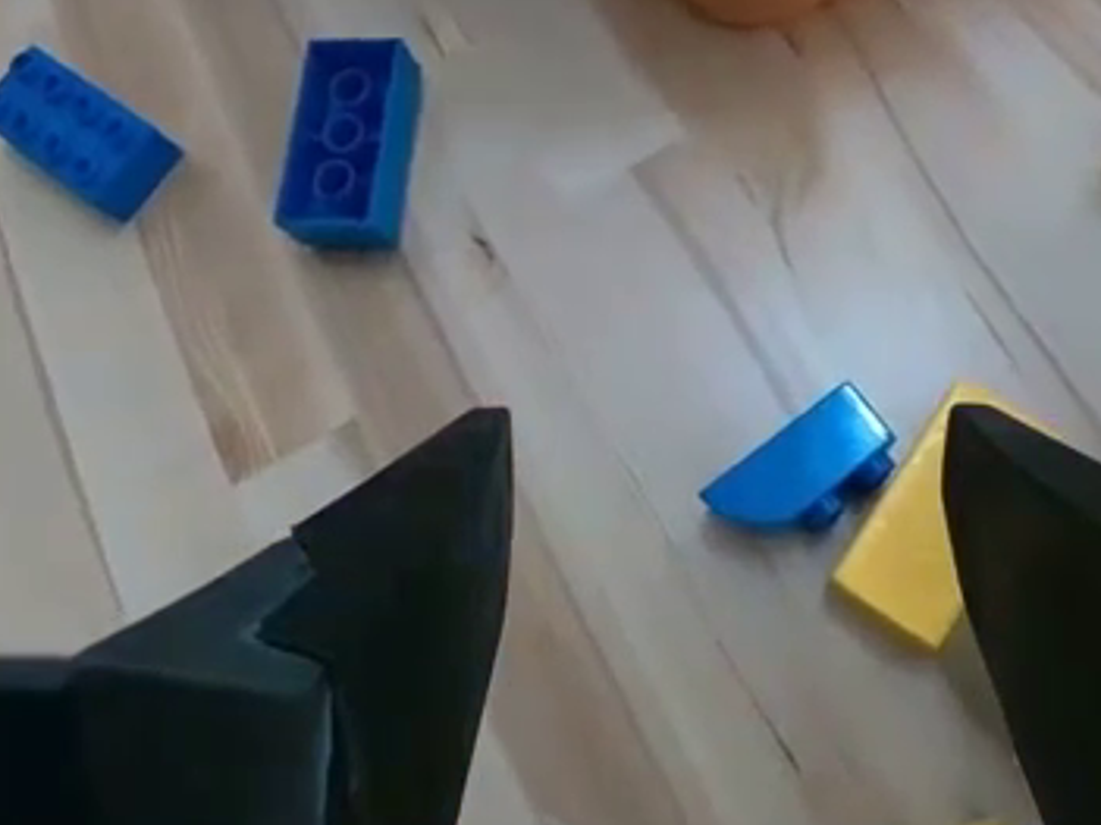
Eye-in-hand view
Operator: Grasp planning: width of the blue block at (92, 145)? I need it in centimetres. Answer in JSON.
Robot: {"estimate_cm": 3.1}
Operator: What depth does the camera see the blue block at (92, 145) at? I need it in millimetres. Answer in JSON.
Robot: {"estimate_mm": 333}
